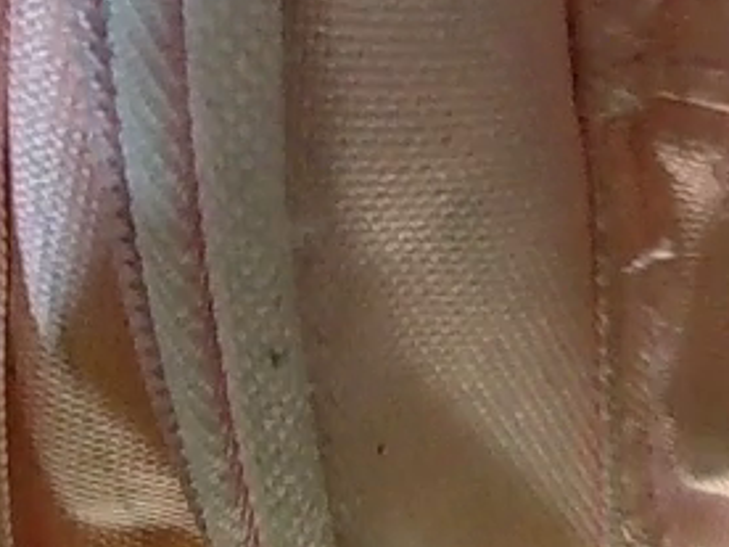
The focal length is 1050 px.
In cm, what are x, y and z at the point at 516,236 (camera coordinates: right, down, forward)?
(1.3, -0.3, 8.9)

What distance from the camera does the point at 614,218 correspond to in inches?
3.71

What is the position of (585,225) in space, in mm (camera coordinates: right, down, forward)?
(20, -4, 93)

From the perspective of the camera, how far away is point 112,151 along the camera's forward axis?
76 millimetres

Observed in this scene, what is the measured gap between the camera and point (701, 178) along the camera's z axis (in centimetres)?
9.0

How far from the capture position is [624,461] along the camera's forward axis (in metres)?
0.101

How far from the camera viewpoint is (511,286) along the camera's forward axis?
0.090 metres

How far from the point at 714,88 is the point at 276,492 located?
0.049 m

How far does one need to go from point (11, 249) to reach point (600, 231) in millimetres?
50

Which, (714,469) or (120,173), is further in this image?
(714,469)

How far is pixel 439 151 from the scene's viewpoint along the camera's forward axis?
8.3 cm

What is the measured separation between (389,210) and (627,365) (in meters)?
0.031

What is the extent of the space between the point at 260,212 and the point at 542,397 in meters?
0.035

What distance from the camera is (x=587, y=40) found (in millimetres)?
91

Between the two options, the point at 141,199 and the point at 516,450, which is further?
the point at 516,450

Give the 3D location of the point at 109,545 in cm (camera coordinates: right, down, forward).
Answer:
(-2.1, 2.2, 9.0)

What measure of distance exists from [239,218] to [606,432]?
0.046 metres

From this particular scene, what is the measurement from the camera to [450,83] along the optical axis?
0.083 m

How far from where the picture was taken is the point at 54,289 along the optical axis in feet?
0.267
